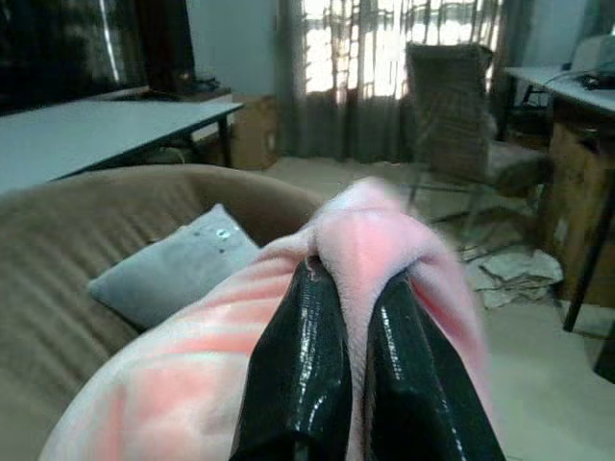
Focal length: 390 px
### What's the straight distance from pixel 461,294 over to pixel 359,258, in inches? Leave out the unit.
1.7

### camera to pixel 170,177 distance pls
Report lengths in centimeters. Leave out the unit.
75.4

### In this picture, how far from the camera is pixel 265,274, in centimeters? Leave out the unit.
13.4

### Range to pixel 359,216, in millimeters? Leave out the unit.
95

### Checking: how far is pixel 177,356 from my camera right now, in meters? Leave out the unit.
0.111

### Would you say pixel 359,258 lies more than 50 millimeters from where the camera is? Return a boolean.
True

